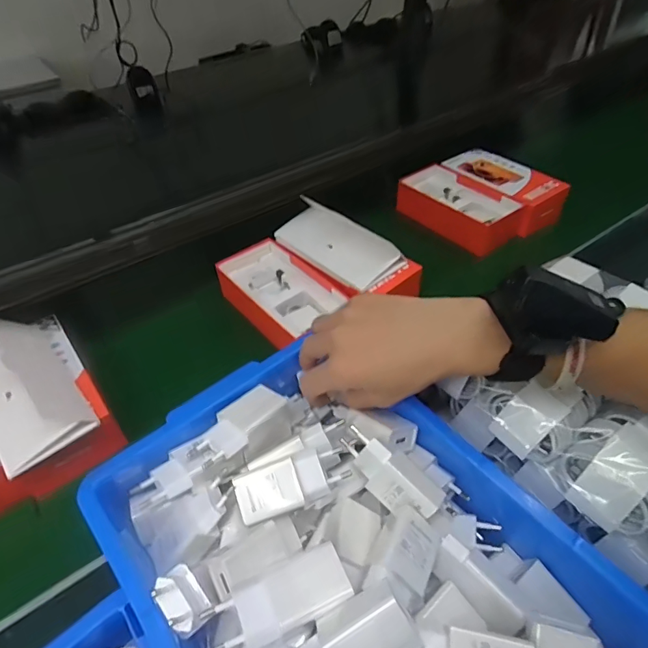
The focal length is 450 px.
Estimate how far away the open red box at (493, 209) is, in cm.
70.5
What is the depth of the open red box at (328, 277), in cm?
56.5
